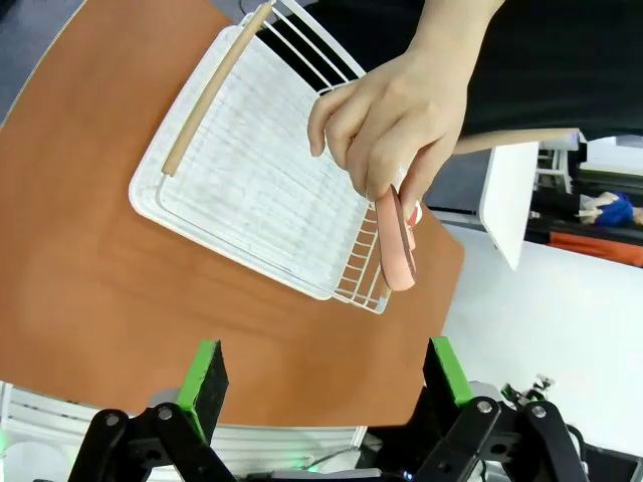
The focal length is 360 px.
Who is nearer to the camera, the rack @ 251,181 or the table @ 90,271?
the table

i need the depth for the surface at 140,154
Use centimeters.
approximately 41.8 centimeters

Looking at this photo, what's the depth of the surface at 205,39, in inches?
approximately 17.7 inches

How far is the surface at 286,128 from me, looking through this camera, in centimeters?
approximately 57.4 centimeters

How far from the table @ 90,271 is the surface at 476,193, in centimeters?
approximately 330.0 centimeters

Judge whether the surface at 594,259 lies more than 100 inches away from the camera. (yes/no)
no

